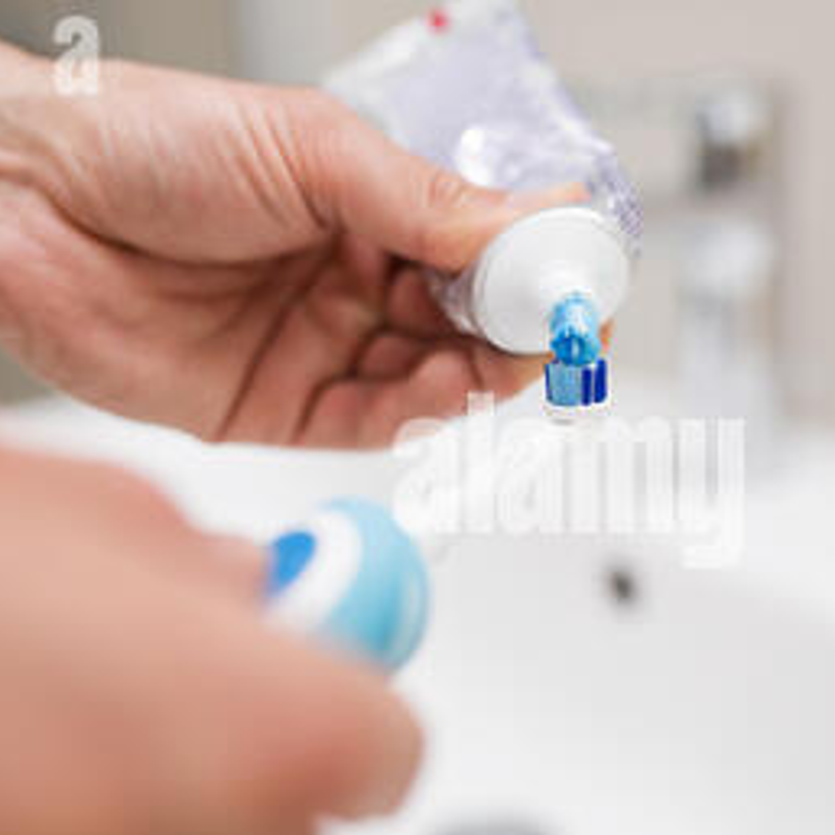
**Length of the straight line joining the chrome faucet at (709,238) and point (99,1)? No need to be exact.**
approximately 260 millimetres

**Is it more than 450 millimetres from the camera to the chrome faucet at (709,238)? Answer yes or no.**
yes

**Distance of point (810,456) relative to point (800,592)? No need to be exact.**
approximately 112 millimetres

**Which sits closer to the camera, point (99,1) or point (34,651), in this frame?**
point (34,651)

